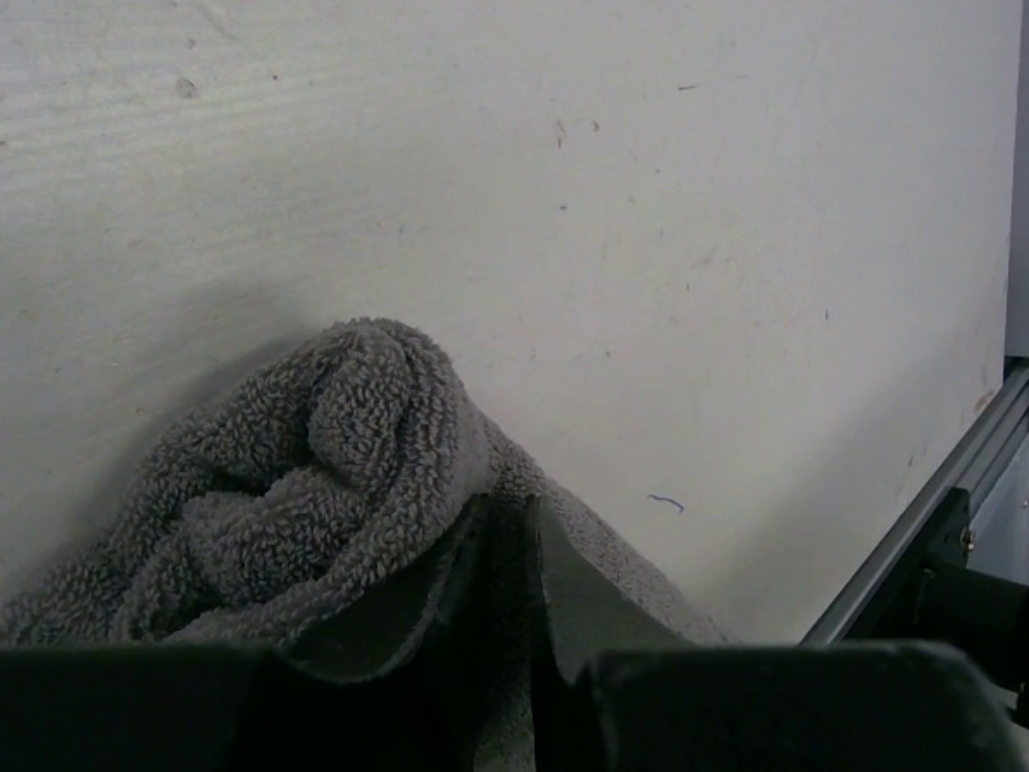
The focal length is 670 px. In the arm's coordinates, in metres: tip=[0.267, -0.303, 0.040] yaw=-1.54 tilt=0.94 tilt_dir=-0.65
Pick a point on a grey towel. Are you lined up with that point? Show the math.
Grey towel: at (295, 491)
Where the gripper would land if lowered straight down: (425, 472)
Error right in the image ≈ -0.049 m
Error up in the image ≈ 0.014 m (as if seen from straight overhead; perspective puts the point's pixel below the landing spot)
Image right, in the arm's axes = (cos(yaw), sin(yaw)) = (cos(-1.54), sin(-1.54)) = (0.031, -1.000)
Image up, in the arm's axes = (-sin(yaw), cos(yaw)) = (1.000, 0.031)
Move = error right · image right + error up · image up = -0.049 · (0.031, -1.000) + 0.014 · (1.000, 0.031) = (0.012, 0.049) m
Goal = tip + move = (0.267, -0.303) + (0.012, 0.049) = (0.279, -0.254) m
Distance to move = √(0.012² + 0.049²) = 0.050 m
Lined up (within 0.02 m)? 0.050 ≥ 0.02, so no
